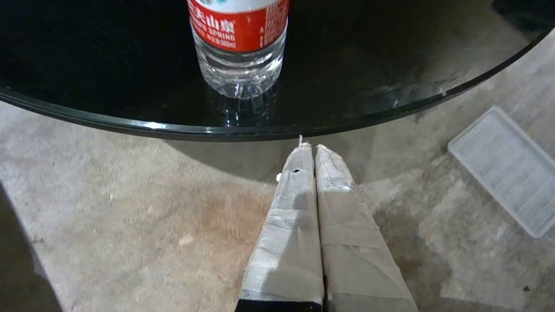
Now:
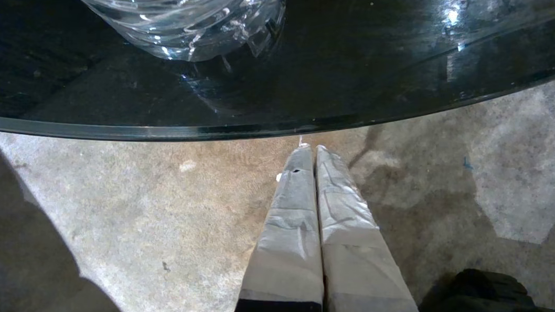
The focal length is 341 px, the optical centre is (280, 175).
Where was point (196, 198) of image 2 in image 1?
[191, 268]
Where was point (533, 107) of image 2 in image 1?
[458, 191]
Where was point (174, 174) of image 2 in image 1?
[174, 247]
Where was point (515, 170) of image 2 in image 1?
[455, 241]
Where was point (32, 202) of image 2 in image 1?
[40, 274]
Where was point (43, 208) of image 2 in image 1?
[49, 280]
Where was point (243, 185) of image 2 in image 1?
[233, 256]
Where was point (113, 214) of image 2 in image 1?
[114, 284]
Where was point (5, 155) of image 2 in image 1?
[26, 232]
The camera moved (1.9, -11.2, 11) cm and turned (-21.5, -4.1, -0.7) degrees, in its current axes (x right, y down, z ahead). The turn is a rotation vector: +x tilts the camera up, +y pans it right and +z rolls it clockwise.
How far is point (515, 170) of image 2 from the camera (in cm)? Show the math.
Match in image 1: (455, 241)
Lens distortion: small
With the camera's turn undone = (455, 241) rotated by (21.5, 4.1, 0.7) degrees = (487, 114)
Disparity in y = 114 - 170 = -56 px
Pixels from centre = 114 - 175 = -61 px
Depth = (focal length · move down - pixels from centre · move ahead) / disparity = (341 · (-11.2) - (-61) · 11) / (-56) = (-3819.2 - (-671)) / (-56) = -3148.2 / (-56) = 56.2 cm
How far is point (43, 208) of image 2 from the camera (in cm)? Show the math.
Match in image 1: (49, 280)
Lens distortion: small
With the camera's turn undone = (49, 280) rotated by (21.5, 4.1, 0.7) degrees = (91, 145)
Disparity in y = 145 - 208 = -63 px
Pixels from centre = 145 - 175 = -30 px
Depth = (focal length · move down - pixels from centre · move ahead) / disparity = (341 · (-11.2) - (-30) · 11) / (-63) = (-3819.2 - (-330)) / (-63) = -3489.2 / (-63) = 55.4 cm
